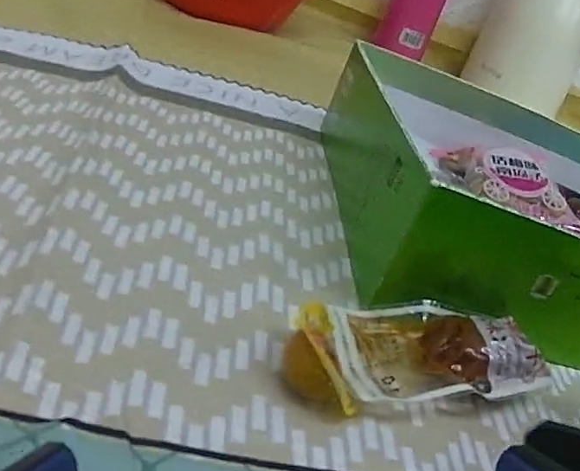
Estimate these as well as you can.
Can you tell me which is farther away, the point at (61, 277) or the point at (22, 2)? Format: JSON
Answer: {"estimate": "point at (22, 2)"}
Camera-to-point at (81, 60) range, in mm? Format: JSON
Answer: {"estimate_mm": 418}
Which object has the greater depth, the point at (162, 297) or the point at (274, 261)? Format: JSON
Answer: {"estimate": "point at (274, 261)"}
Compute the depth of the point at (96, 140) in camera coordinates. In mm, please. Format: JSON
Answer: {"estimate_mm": 326}
